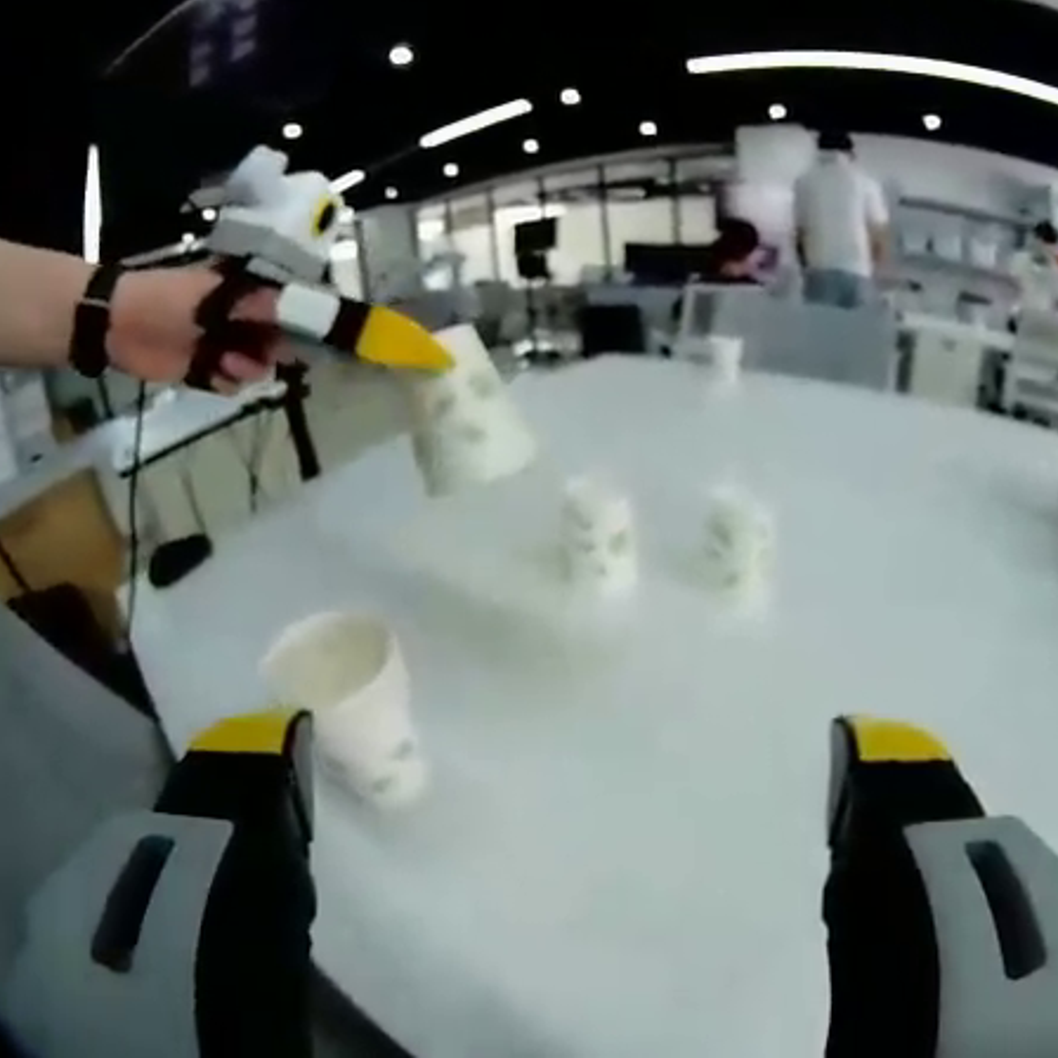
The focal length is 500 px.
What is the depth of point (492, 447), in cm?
25.8
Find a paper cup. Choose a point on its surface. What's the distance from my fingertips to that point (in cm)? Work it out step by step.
Where the fingertips would meet: pixel (608, 704), depth ≈ 12.8 cm
Paper cup: pixel (471, 438), depth ≈ 25.4 cm
Forward = object depth - fingertip depth = 25.4 - 12.8 = 12.6 cm
Right of the fingertips ≈ -6.1 cm
Down from the fingertips ≈ -8.7 cm
Distance = sqrt(forward^2 + right^2 + down^2) = sqrt(12.6^2 + (-6.1)^2 + (-8.7)^2) = 16.5 cm
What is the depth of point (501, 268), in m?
5.412
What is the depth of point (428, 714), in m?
0.297
